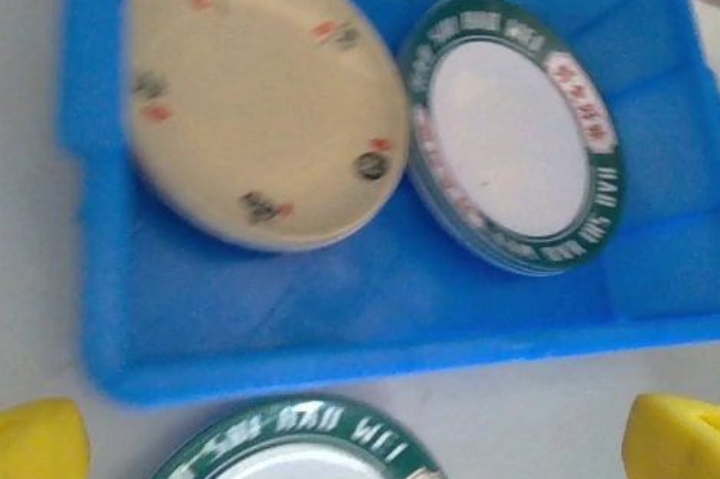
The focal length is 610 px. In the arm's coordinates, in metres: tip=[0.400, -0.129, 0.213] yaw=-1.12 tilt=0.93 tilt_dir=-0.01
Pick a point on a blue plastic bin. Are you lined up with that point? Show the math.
Blue plastic bin: at (192, 315)
Going straight down, the gripper lands at: (122, 429)
Error right in the image ≈ 0.024 m
Error up in the image ≈ 0.048 m
Image right, in the arm's axes = (cos(yaw), sin(yaw)) = (cos(-1.12), sin(-1.12)) = (0.436, -0.900)
Image up, in the arm's axes = (-sin(yaw), cos(yaw)) = (0.900, 0.436)
Move = error right * image right + error up * image up = 0.024 * (0.436, -0.900) + 0.048 * (0.900, 0.436) = (0.054, -0.001) m
Goal = tip + move = (0.400, -0.129) + (0.054, -0.001) = (0.454, -0.130) m
Length of the move = sqrt(0.054^2 + (-0.001)^2) = 0.054 m
Lined up (within 0.02 m)? 0.054 >= 0.02, so no
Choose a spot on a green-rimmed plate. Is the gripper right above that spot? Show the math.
Green-rimmed plate: at (516, 146)
Going straight down, the gripper lands at: (122, 429)
Error right in the image ≈ 0.215 m
Error up in the image ≈ 0.165 m
Image right, in the arm's axes = (cos(yaw), sin(yaw)) = (cos(-1.12), sin(-1.12)) = (0.436, -0.900)
Image up, in the arm's axes = (-sin(yaw), cos(yaw)) = (0.900, 0.436)
Move = error right * image right + error up * image up = 0.215 * (0.436, -0.900) + 0.165 * (0.900, 0.436) = (0.242, -0.122) m
Goal = tip + move = (0.400, -0.129) + (0.242, -0.122) = (0.642, -0.251) m
Length of the move = sqrt(0.242^2 + (-0.122)^2) = 0.271 m
Lined up (within 0.02 m)? 0.271 >= 0.02, so no
